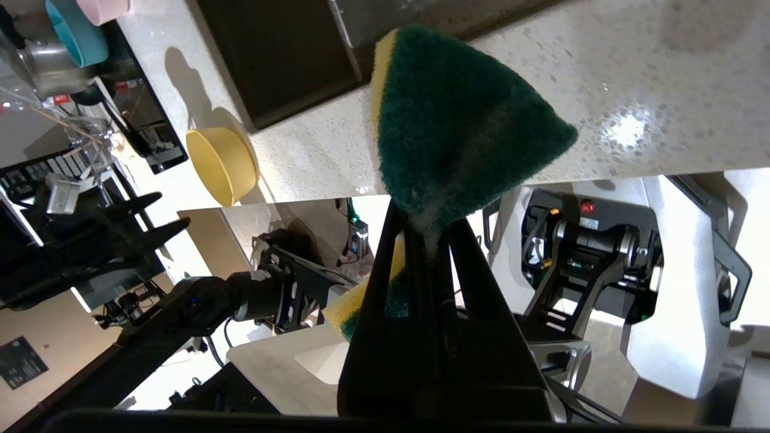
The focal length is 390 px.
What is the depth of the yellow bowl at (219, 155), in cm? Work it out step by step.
True size ≈ 10.8 cm
Edge pixels: (208, 128), (239, 199)
Size in pixels = √((239 − 208)² + (199 − 128)²) = 77 px
Depth = focal length × true size ÷ size in pixels = 390 × 10.8 ÷ 77 = 54.7 cm
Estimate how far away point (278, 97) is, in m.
0.557
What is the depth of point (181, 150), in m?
0.756
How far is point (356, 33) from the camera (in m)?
0.588
